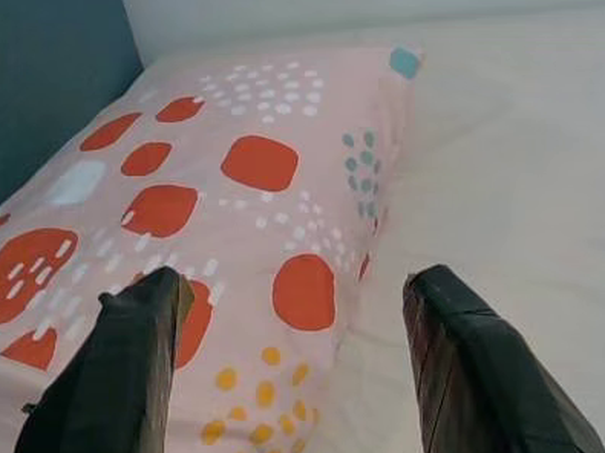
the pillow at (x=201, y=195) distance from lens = 44.3 cm
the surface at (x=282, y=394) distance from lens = 37.1 cm
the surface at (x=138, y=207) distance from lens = 43.9 cm
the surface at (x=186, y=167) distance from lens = 46.8 cm
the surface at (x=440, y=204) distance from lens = 61.8 cm
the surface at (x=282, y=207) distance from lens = 43.1 cm
